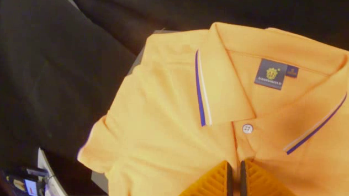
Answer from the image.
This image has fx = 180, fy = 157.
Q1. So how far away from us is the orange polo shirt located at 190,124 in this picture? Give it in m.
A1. Around 0.183 m

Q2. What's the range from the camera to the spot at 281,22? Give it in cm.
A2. Around 46.1 cm

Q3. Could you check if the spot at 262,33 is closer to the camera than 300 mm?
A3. Yes

